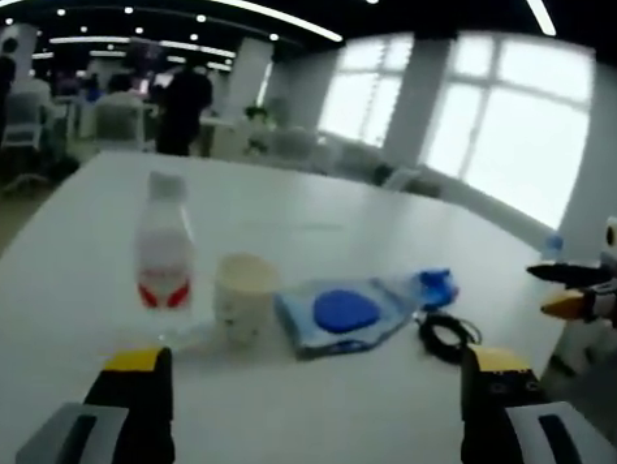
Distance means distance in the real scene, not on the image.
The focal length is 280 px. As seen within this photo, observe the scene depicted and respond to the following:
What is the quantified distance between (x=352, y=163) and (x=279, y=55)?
4421mm

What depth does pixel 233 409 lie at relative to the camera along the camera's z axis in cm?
19.9

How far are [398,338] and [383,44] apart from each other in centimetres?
431.9

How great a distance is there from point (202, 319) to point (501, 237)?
1674 millimetres

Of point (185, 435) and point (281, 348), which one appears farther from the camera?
point (281, 348)

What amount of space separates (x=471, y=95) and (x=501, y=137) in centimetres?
59.8

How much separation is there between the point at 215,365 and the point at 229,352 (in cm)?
2.4

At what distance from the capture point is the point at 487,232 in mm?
1341

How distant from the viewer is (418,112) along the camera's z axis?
2896 mm

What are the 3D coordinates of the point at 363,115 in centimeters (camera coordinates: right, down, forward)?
(80.1, -170.4, 372.7)

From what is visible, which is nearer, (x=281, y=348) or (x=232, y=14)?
(x=281, y=348)

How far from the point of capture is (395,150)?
127.48 inches

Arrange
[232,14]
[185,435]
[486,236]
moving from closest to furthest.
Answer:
[185,435] < [486,236] < [232,14]

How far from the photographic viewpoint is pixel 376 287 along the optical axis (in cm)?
44.5

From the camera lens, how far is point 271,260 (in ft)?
1.531

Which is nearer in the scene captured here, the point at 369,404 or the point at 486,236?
the point at 369,404

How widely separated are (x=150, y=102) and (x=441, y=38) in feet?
11.851

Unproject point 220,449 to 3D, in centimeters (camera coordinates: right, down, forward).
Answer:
(-7.1, 17.1, 16.0)

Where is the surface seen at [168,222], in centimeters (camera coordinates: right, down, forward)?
(-10.6, -0.8, 19.0)

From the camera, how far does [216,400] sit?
0.665ft

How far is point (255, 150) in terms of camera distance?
9.374 feet

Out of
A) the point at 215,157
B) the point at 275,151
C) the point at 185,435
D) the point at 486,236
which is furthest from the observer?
the point at 215,157

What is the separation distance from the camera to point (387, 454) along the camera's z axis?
7.20 inches
